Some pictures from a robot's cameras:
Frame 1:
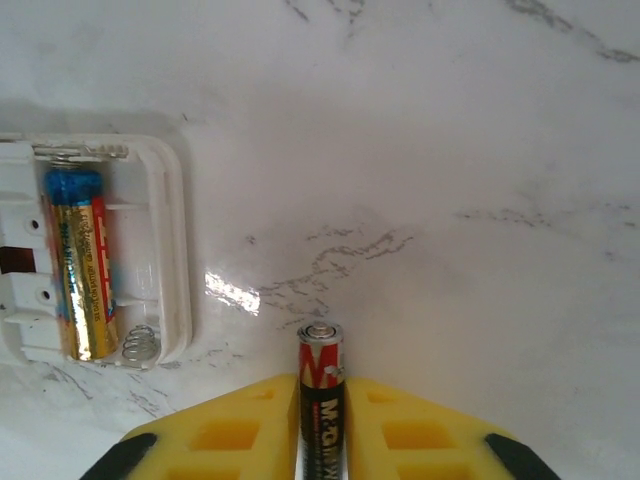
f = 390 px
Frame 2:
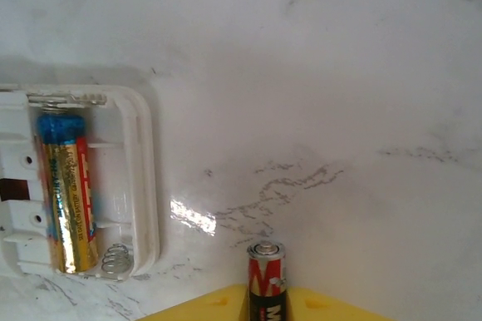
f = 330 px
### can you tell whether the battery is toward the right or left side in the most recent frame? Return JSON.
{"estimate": "left"}

